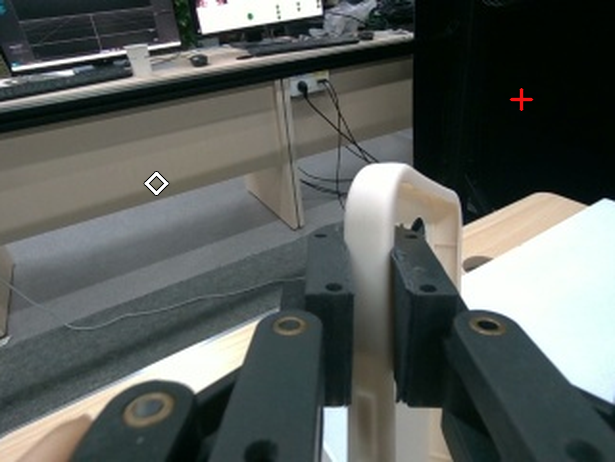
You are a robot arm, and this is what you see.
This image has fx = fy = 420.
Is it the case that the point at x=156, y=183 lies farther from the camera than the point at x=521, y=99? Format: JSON {"estimate": true}
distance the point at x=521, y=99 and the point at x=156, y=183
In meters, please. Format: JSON {"estimate_m": 1.29}
